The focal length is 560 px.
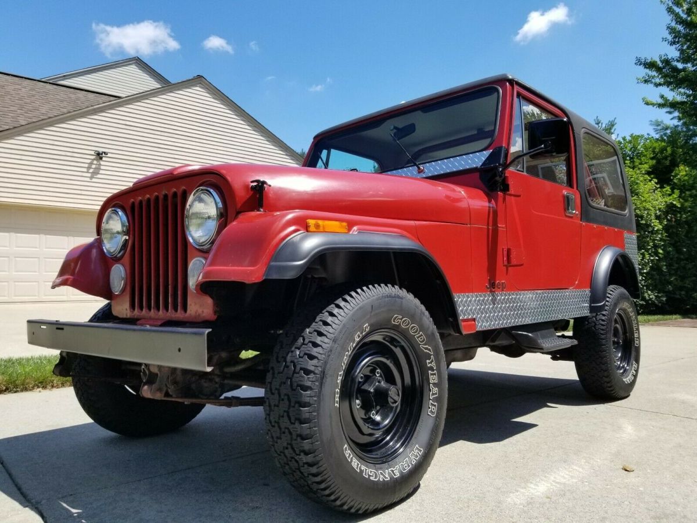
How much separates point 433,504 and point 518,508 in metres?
0.35

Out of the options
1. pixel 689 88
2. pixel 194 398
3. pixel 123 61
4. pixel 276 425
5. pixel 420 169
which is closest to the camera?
pixel 276 425

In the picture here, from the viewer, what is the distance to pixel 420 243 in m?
2.73

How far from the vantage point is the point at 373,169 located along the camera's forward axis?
395cm

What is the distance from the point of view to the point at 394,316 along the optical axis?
2.42 metres

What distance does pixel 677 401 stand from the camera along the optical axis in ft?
14.5

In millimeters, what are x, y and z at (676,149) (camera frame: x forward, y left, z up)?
(16266, -9450, 3239)

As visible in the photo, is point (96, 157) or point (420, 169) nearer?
point (420, 169)

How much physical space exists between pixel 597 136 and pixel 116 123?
1140 cm

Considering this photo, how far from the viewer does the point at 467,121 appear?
361cm

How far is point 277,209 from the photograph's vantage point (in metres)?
2.31

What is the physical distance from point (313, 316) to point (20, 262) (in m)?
11.1

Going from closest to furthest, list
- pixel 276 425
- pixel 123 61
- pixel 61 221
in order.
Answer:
1. pixel 276 425
2. pixel 61 221
3. pixel 123 61

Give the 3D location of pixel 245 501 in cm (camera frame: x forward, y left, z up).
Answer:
(247, 45, -105)

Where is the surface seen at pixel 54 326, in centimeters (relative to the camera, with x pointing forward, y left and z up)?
(268, 140, -31)

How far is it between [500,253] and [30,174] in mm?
11284

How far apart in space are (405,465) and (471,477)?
0.52m

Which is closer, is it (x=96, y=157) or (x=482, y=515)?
(x=482, y=515)

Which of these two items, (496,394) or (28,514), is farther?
(496,394)

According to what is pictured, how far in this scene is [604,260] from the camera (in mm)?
4352

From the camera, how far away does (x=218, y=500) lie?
2488 mm

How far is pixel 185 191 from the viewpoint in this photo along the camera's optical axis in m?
2.49

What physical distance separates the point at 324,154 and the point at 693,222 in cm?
1259
